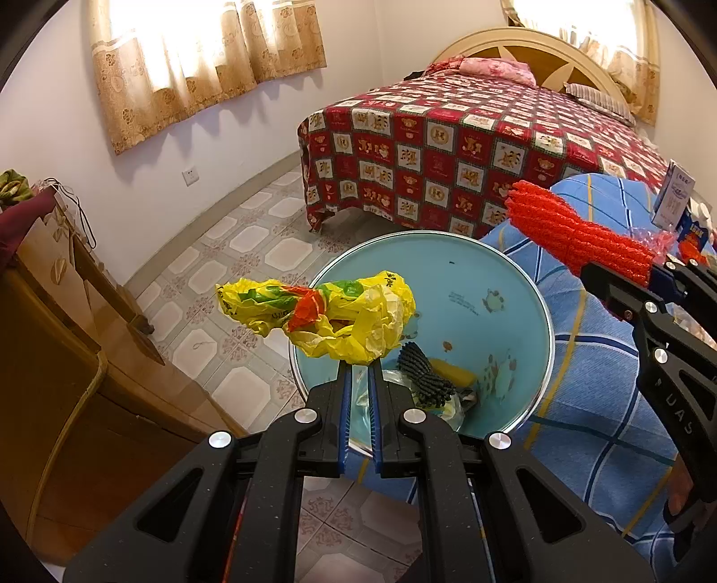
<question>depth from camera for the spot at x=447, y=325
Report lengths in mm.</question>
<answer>Seen from the camera, the spot at x=447, y=325 lies at a depth of 348 mm.</answer>
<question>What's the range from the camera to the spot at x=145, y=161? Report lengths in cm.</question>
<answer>The spot at x=145, y=161 appears at a camera distance of 93.2 cm.</answer>
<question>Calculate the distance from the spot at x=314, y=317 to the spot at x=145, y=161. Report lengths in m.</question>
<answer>The distance of the spot at x=314, y=317 from the spot at x=145, y=161 is about 1.467 m.</answer>
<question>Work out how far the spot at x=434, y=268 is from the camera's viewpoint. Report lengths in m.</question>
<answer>The camera is separated from the spot at x=434, y=268 by 0.301 m.</answer>
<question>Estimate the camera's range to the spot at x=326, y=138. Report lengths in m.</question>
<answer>The spot at x=326, y=138 sits 0.859 m from the camera.</answer>
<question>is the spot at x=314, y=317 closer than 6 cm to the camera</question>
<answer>No.</answer>
